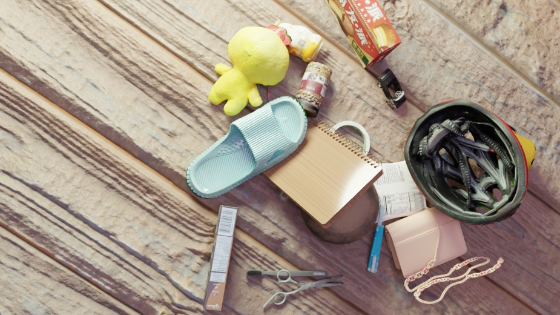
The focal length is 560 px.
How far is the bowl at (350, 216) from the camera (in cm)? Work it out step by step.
Endpoints: (305, 224), (378, 197)
Actual size ≈ 15.7 cm
Apparent size = √((378 - 305)² + (224 - 197)²) = 78 px
Depth = focal length × actual size / apparent size = 560 × 15.7 / 78 = 112.7 cm
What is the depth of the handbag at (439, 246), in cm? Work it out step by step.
Endpoints: (420, 302), (501, 257)
Actual size ≈ 18.8 cm
Apparent size = √((501 - 420)² + (302 - 257)²) = 93 px
Depth = focal length × actual size / apparent size = 560 × 18.8 / 93 = 113.2 cm
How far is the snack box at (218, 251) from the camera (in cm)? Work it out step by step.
Endpoints: (229, 206), (212, 310)
Actual size ≈ 20.0 cm
Apparent size = √((229 - 212)² + (310 - 206)²) = 105 px
Depth = focal length × actual size / apparent size = 560 × 20.0 / 105 = 106.7 cm
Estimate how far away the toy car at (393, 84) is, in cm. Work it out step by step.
Endpoints: (382, 72), (400, 106)
Actual size ≈ 8.4 cm
Apparent size = √((400 - 382)² + (106 - 72)²) = 38 px
Depth = focal length × actual size / apparent size = 560 × 8.4 / 38 = 123.8 cm
